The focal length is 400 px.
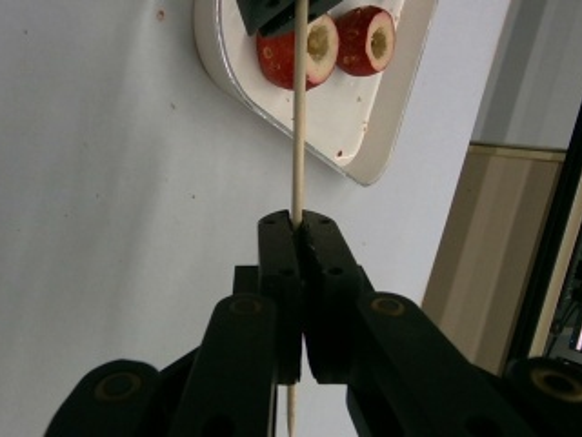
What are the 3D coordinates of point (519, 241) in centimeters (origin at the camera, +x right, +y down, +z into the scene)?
(76.9, 7.7, 139.7)

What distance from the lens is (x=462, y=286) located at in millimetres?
1464

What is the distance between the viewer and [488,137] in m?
1.525

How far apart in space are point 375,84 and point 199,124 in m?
0.133

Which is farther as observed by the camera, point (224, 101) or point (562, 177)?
point (562, 177)

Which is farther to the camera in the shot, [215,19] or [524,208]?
[524,208]

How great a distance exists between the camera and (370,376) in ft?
0.218

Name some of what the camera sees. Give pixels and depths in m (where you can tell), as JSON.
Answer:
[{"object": "tray", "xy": [382, 128], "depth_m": 0.232}, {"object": "skewer", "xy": [295, 117]}]

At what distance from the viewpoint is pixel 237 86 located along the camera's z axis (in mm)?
121

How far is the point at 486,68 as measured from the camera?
445 millimetres

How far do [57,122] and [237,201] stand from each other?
7.8 centimetres

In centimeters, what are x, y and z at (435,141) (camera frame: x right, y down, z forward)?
(12.5, -6.8, 35.5)

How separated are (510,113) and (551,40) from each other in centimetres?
27.4

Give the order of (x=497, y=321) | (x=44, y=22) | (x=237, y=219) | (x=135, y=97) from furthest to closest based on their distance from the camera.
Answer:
(x=497, y=321)
(x=237, y=219)
(x=135, y=97)
(x=44, y=22)

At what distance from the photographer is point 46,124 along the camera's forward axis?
9.5 centimetres

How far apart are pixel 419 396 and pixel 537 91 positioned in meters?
1.711

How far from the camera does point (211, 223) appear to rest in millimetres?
153

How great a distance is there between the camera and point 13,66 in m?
0.087
